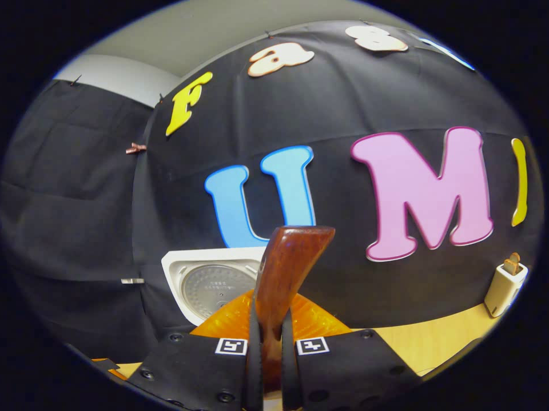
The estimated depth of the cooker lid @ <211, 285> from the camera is 30 cm.
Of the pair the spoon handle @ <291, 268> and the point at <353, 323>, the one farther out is the point at <353, 323>.
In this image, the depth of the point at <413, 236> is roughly 31 cm.
